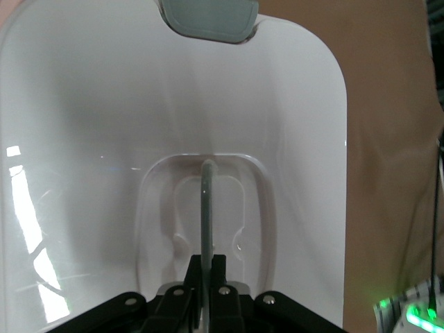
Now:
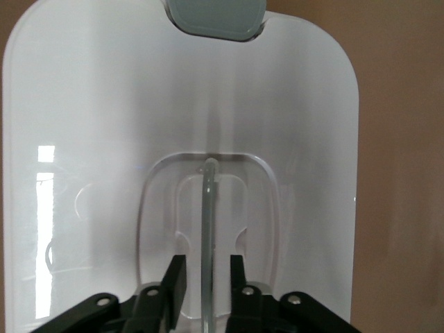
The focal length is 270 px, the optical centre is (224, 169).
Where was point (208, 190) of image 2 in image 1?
moved
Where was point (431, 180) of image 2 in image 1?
[349, 91]
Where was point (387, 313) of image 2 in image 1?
hidden
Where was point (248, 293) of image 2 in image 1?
on the gripper
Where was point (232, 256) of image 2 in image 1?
on the gripper
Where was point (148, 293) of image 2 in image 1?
on the gripper
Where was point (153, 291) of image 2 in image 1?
on the gripper
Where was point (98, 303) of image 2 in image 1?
on the gripper
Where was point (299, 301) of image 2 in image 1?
on the gripper
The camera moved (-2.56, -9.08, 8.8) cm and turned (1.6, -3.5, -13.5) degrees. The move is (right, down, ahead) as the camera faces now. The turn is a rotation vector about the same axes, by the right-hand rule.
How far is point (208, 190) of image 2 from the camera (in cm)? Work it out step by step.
Same point in image 1: it moved, so can't triangulate
Depth by eye ≈ 17.5 cm
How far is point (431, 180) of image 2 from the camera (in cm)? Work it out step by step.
Same point in image 1: (349, 91)
Lens distortion: small
Corrected for the turn = (349, 91) rotated by (-1.6, 3.5, 13.5) degrees = (383, 131)
Disparity in y = 131 − 180 = -49 px
Pixels from centre = 131 − 169 = -38 px
Depth = (focal length × move down − pixels from centre × move ahead) / disparity = (270 × (-9.08) − (-38) × 8.8) / (-49) = (-2451.6 − (-334.4)) / (-49) = -2117.2 / (-49) = 43.2 cm
